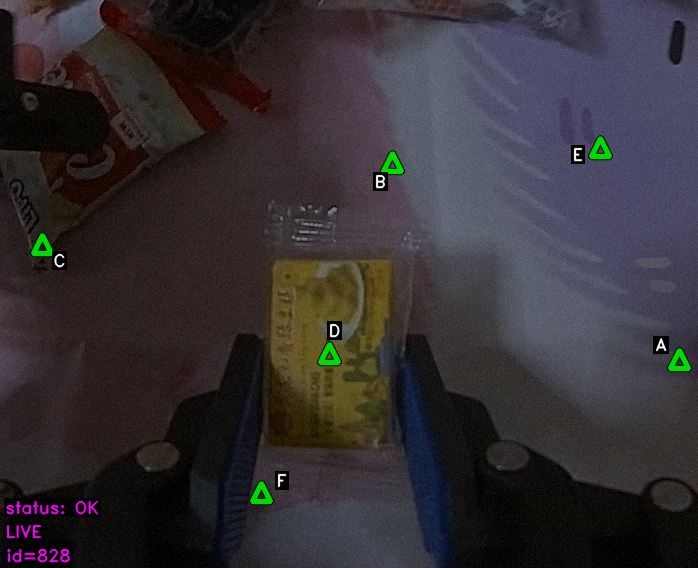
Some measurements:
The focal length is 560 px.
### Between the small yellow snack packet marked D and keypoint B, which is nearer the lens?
The small yellow snack packet marked D.

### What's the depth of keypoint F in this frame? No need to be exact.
16 centimetres.

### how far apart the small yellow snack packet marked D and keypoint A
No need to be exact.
12 centimetres.

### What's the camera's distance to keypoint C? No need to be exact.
17 centimetres.

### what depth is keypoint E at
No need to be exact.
17 centimetres.

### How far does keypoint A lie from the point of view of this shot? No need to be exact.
16 centimetres.

